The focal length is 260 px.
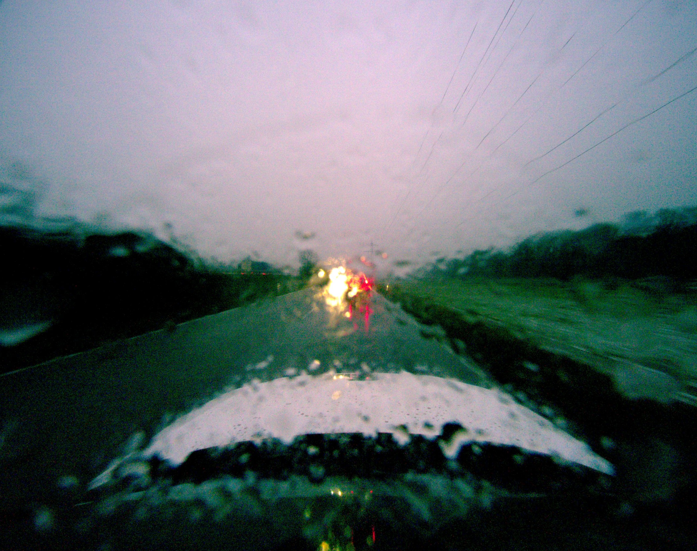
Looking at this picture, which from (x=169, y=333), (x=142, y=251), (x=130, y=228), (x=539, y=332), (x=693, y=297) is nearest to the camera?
(x=169, y=333)

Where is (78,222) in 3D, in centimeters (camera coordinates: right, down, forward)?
(-1442, -264, 1365)

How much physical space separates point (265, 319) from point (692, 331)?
27.4 metres

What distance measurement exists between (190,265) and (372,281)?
38.1 feet

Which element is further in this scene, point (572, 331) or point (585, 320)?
point (585, 320)

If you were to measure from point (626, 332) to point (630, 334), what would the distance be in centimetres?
66

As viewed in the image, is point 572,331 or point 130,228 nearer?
point 130,228

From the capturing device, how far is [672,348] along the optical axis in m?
14.4

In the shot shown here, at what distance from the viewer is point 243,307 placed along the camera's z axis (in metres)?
13.3

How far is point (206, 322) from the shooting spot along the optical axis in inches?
356

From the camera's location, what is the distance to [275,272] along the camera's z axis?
74.3 feet

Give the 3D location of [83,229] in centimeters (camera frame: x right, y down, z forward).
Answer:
(-1370, -224, 1325)

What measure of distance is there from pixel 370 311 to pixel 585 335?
1447cm

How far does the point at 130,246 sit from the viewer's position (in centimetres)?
1511

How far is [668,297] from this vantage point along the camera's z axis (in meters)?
36.0

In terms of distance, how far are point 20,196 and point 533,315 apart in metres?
35.1

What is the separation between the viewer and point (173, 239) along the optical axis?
48.7 ft

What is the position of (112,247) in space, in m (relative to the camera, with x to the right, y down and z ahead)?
(-10.86, -1.16, 11.76)

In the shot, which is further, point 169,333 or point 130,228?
point 130,228

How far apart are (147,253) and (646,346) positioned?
28.3 meters

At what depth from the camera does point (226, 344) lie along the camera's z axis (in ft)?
20.0

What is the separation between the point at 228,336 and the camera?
6.90 meters

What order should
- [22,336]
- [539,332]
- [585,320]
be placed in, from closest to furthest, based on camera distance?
[22,336], [539,332], [585,320]
